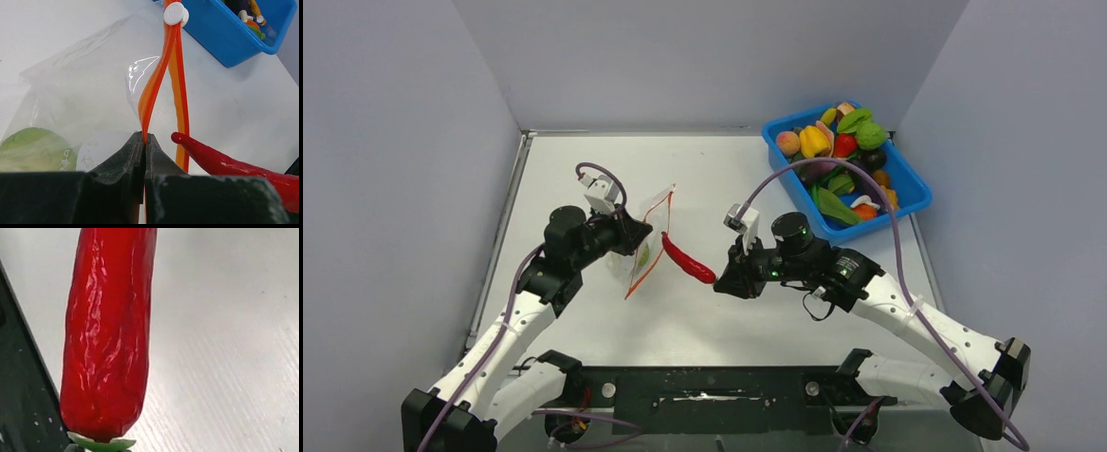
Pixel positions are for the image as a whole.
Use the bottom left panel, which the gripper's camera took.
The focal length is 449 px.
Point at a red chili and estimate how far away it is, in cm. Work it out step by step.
Pixel: (110, 306)
Opposite edges: (67, 306), (150, 314)
Size in pixels = √((150 − 67)² + (314 − 306)²) = 83 px
True size ≈ 2.4 cm
Depth = focal length × true size ÷ size in pixels = 449 × 2.4 ÷ 83 = 13.0 cm
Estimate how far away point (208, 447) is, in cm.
35.4
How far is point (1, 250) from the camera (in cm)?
46.8
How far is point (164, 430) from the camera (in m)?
0.37
